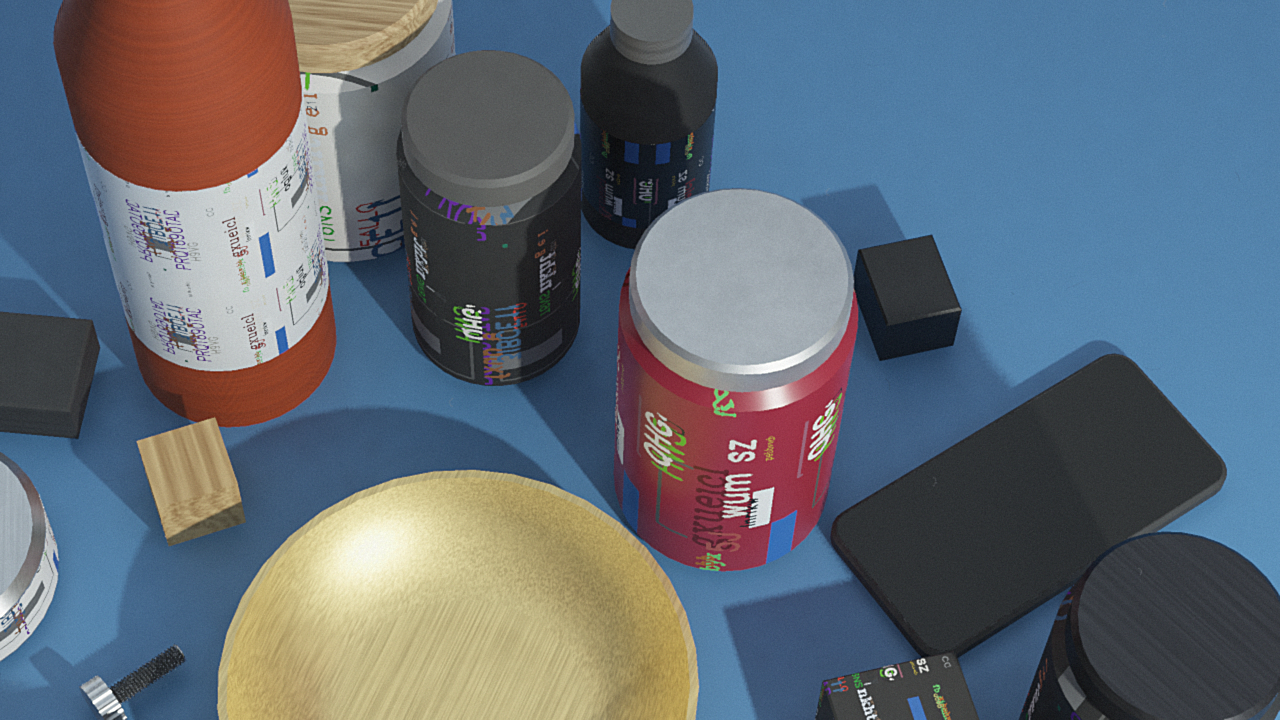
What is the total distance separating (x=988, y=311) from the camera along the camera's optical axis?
99.1cm

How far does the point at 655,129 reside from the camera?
3.073 ft

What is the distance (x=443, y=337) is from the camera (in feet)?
3.09

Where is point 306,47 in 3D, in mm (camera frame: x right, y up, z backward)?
(-116, 108, -886)

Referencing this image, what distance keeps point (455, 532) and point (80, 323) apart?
0.543ft

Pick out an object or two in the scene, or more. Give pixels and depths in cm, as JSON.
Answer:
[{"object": "phone", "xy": [1026, 506], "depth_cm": 93.6}, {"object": "bolt", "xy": [129, 685], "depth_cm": 88.5}]

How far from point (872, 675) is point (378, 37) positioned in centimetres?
27.8

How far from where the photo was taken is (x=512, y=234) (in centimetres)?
87.9

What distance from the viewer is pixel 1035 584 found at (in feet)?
3.02

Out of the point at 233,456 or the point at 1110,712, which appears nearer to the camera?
the point at 1110,712

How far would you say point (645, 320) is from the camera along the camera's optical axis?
822mm

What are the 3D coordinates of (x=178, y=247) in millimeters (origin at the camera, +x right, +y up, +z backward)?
(-154, 38, -855)

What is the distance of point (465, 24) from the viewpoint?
106.1 centimetres

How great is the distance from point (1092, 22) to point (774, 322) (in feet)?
1.03

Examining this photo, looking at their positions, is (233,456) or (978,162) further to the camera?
(978,162)

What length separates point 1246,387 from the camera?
3.201 ft

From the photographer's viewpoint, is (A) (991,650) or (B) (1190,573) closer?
(B) (1190,573)

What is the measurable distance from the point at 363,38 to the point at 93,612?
8.91 inches
